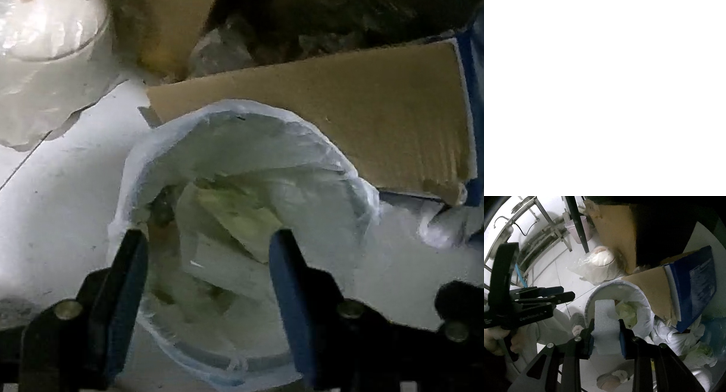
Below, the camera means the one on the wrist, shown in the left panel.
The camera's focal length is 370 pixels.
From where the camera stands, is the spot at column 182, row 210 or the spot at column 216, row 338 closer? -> the spot at column 216, row 338
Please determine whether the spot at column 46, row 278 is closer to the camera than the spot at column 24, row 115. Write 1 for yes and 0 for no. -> 0
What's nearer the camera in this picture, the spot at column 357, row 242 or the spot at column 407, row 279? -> the spot at column 357, row 242
